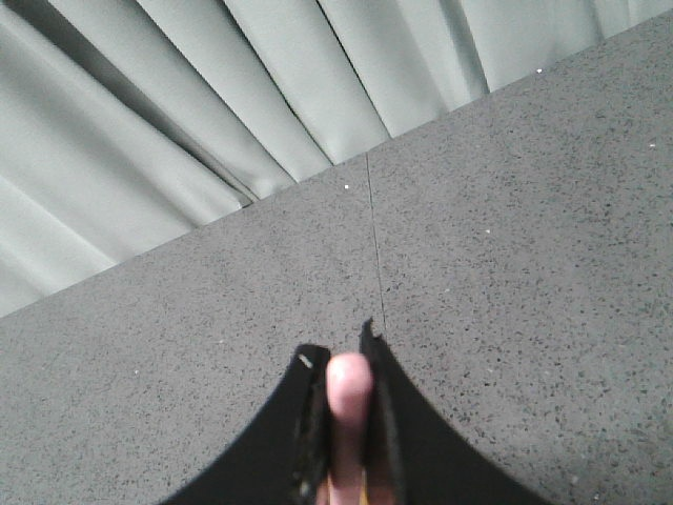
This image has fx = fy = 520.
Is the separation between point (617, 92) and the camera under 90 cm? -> yes
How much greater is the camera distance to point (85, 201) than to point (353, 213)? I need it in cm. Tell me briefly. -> by 10.4 cm
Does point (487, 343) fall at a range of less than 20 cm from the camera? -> no
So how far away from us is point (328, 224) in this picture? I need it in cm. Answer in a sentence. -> It's 50.5 cm away.
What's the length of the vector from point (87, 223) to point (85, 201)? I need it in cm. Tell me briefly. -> Around 3.6 cm.
